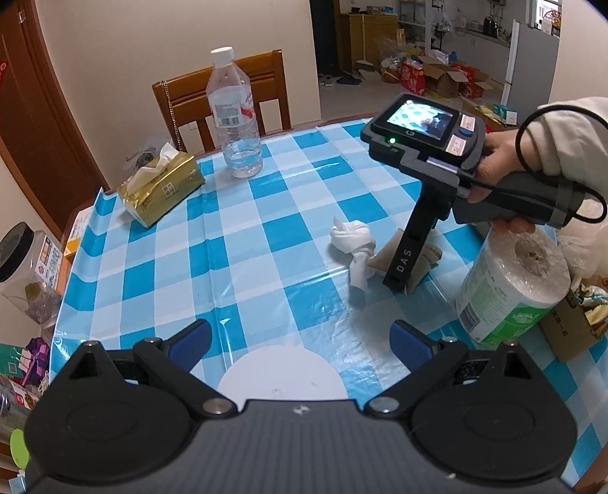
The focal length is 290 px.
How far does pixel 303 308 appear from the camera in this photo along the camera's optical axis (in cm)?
29.3

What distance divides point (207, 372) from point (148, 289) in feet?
0.48

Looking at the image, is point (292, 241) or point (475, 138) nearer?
point (475, 138)

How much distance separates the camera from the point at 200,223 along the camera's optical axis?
392 mm

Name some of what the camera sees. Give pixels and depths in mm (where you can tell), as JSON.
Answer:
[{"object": "gold tissue pack", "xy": [162, 188], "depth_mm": 392}, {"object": "water bottle", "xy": [236, 114]}, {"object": "jar", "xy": [23, 266]}, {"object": "wooden chair", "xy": [184, 95], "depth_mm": 658}, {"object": "white disc", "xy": [281, 376], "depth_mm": 185}, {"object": "cardboard box", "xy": [570, 327]}]

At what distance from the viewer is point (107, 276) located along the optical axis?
348 mm

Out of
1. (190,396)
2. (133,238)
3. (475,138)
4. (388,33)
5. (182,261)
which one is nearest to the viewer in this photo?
(190,396)

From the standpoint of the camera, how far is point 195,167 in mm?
425

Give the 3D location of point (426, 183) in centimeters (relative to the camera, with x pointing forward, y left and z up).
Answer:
(18.3, -8.9, 5.1)

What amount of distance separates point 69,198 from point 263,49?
162.8cm

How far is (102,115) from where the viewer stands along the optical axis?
137.3 centimetres

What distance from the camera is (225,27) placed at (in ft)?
4.20

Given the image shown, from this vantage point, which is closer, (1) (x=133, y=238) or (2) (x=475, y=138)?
(2) (x=475, y=138)

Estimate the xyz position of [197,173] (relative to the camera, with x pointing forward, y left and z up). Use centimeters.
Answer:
(43.2, 17.2, 13.4)

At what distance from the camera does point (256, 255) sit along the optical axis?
34.5 cm

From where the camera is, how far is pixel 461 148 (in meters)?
0.18

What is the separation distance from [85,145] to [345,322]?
208.0 cm

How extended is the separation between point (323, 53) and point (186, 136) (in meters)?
2.52
